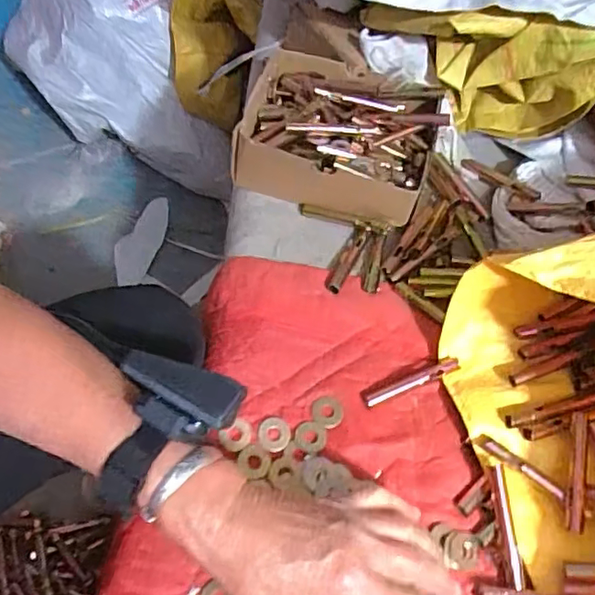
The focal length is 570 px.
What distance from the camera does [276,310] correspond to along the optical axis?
48.1cm

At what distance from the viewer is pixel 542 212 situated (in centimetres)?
57.6

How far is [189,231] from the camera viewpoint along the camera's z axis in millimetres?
1075

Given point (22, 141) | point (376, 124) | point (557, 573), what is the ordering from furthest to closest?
point (22, 141), point (376, 124), point (557, 573)

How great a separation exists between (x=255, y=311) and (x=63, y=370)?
0.583 ft

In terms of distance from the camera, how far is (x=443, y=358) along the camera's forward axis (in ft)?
1.55

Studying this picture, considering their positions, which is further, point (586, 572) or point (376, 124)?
point (376, 124)

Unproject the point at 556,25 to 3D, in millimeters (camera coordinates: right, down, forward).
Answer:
(234, -246, 515)

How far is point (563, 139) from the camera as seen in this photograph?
2.007ft

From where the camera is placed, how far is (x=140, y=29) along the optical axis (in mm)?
989

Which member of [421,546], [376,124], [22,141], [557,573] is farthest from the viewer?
[22,141]

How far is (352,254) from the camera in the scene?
536 millimetres

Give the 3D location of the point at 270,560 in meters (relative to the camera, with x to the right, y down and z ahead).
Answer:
(-0.014, 0.139, 0.301)

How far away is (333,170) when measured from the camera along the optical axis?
0.52 meters

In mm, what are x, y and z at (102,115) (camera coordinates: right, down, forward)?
(-341, -317, 992)

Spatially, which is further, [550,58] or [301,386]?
[550,58]

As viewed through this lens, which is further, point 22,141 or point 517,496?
point 22,141

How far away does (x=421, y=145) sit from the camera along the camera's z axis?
555mm

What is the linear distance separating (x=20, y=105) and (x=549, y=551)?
4.044 feet

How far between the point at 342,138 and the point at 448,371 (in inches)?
9.16

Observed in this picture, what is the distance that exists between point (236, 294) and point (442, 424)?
0.20 metres

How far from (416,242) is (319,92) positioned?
17.1 centimetres

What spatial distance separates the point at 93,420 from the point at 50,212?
2.784 feet
